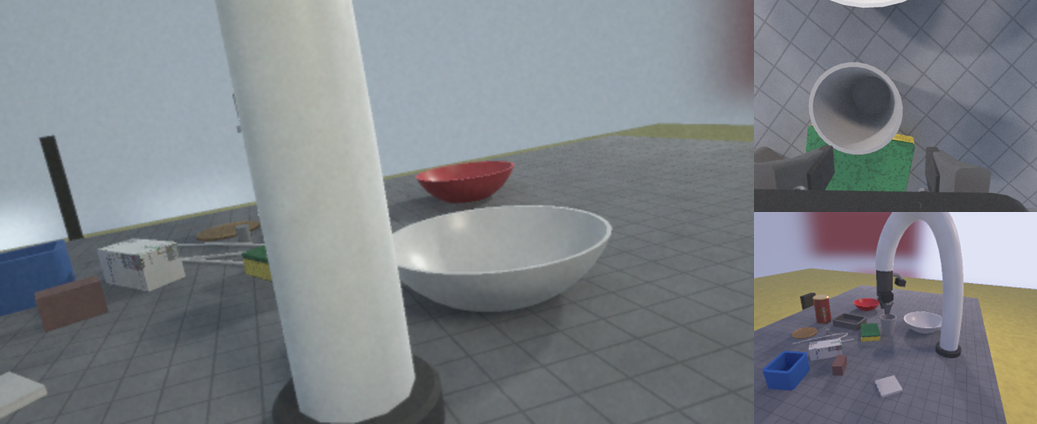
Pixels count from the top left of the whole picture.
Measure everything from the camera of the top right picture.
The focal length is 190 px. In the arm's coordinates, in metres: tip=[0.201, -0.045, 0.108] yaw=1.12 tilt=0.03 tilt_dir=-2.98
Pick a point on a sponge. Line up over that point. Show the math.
Sponge: pixel (870, 166)
Where the gripper would land: (886, 132)
Gap right in the picture ≈ -0.020 m
Gap up in the picture ≈ -0.052 m
Picture right, in the arm's axes = (cos(yaw), sin(yaw)) = (cos(1.12), sin(1.12)) = (0.436, 0.900)
Picture up, in the arm's axes = (-sin(yaw), cos(yaw)) = (-0.900, 0.436)
Move = gap right × picture right + gap up × picture up = -0.020 × (0.436, 0.900) + (-0.052) × (-0.900, 0.436) = (0.038, -0.041) m
Goal = tip + move = (0.201, -0.045) + (0.038, -0.041) = (0.239, -0.086) m
Distance to move = √(0.038² + (-0.041)²) = 0.056 m
Lined up before the move (within 0.02 m)? 0.056 ≥ 0.02, so no
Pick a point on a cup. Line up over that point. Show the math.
Cup: pixel (856, 108)
Where the gripper would land: (886, 132)
Gap right in the picture ≈ -0.037 m
Gap up in the picture ≈ 0.006 m
Picture right, in the arm's axes = (cos(yaw), sin(yaw)) = (cos(1.12), sin(1.12)) = (0.436, 0.900)
Picture up, in the arm's axes = (-sin(yaw), cos(yaw)) = (-0.900, 0.436)
Move = gap right × picture right + gap up × picture up = -0.037 × (0.436, 0.900) + 0.006 × (-0.900, 0.436) = (-0.022, -0.031) m
Goal = tip + move = (0.201, -0.045) + (-0.022, -0.031) = (0.179, -0.076) m
Distance to move = √((-0.022)² + (-0.031)²) = 0.038 m
Lined up before the move (within 0.02 m)? 0.038 ≥ 0.02, so no
